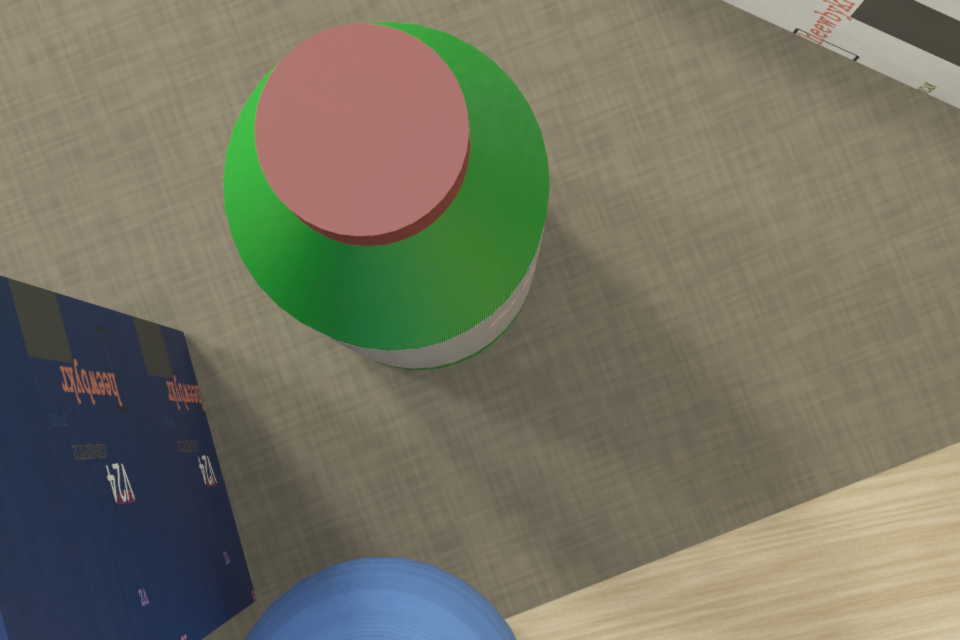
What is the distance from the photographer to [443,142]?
23.7 cm

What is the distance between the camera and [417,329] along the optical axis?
283 millimetres

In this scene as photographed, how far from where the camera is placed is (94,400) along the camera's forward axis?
295mm

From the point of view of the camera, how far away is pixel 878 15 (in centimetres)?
37.0

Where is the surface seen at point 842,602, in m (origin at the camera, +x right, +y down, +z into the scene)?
(0.086, 0.067, 0.402)

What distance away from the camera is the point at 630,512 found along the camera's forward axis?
403 millimetres

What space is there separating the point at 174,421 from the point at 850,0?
172 millimetres

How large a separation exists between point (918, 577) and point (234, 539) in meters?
0.161

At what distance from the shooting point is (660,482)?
404 mm

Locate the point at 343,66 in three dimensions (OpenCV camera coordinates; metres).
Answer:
(-0.019, -0.035, 0.238)

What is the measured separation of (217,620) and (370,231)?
0.139m

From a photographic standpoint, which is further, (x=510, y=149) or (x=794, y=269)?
(x=794, y=269)

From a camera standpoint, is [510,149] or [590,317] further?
[590,317]

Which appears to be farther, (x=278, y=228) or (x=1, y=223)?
(x=1, y=223)

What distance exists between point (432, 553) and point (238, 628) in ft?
0.161

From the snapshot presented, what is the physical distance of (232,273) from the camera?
408mm

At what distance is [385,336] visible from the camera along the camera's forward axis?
0.284 meters
